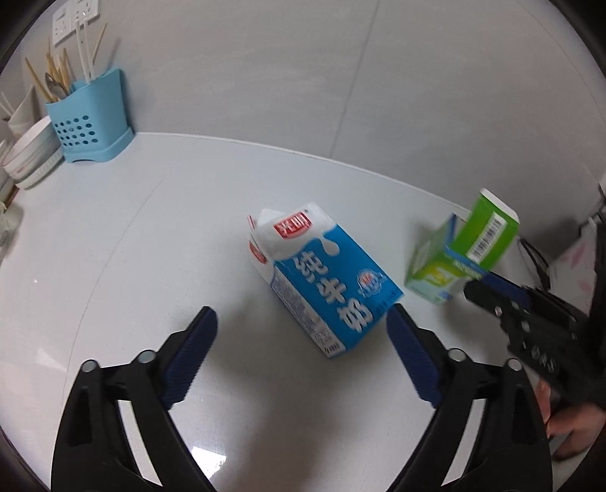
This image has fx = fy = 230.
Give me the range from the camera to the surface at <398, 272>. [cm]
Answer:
22.0 cm
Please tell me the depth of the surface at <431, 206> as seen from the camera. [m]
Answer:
0.288 m
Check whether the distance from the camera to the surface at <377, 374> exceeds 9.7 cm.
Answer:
Yes
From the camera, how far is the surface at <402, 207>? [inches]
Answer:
10.8 in
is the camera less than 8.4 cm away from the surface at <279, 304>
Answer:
No
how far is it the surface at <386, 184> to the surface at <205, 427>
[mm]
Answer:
331 mm
